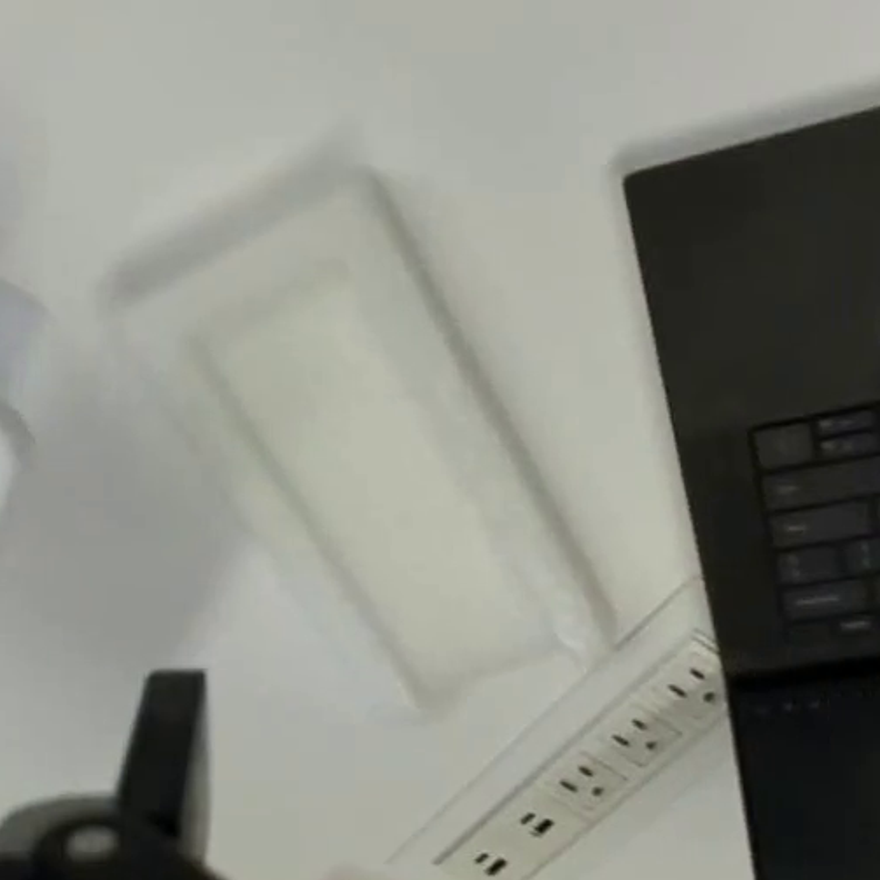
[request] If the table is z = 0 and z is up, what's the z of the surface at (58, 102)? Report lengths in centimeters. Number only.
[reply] 0.0
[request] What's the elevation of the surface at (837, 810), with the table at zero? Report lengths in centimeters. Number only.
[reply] 3.1
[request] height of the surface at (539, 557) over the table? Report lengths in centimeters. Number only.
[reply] 2.0
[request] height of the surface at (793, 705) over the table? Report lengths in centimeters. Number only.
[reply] 2.4
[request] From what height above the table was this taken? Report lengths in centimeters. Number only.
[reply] 46.8
